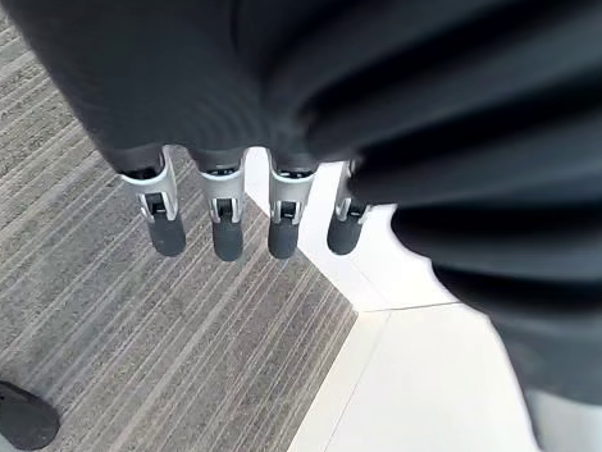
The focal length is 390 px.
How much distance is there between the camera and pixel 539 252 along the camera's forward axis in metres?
0.074

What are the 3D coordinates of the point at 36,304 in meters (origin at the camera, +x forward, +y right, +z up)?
(0.516, -0.371, -0.109)

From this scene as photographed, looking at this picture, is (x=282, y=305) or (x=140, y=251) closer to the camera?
(x=140, y=251)

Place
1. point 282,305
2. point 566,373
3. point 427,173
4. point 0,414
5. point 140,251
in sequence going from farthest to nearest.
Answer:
point 282,305, point 140,251, point 0,414, point 566,373, point 427,173

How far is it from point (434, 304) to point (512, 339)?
61.7 cm

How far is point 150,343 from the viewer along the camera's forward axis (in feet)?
1.920

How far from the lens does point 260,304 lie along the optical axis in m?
0.705

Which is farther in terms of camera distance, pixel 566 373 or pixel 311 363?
pixel 311 363

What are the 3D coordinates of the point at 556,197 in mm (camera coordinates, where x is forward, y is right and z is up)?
(69, 43, 5)

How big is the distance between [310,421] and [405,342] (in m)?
0.223

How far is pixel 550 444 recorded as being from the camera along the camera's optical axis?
0.375 ft

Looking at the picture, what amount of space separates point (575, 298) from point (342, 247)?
85 mm

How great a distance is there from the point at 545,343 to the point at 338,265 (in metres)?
0.659

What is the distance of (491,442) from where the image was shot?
44.8 cm

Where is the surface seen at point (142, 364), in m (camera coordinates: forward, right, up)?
(0.572, -0.245, -0.214)

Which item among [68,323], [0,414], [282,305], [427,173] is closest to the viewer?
[427,173]

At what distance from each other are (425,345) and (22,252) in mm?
622

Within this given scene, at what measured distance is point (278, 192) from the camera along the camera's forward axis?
141 millimetres

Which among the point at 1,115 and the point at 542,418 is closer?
the point at 542,418

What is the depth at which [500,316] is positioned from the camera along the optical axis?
0.096 metres

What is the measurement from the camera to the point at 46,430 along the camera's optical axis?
0.477 metres

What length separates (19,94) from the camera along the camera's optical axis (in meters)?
0.565

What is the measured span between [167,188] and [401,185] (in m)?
0.076
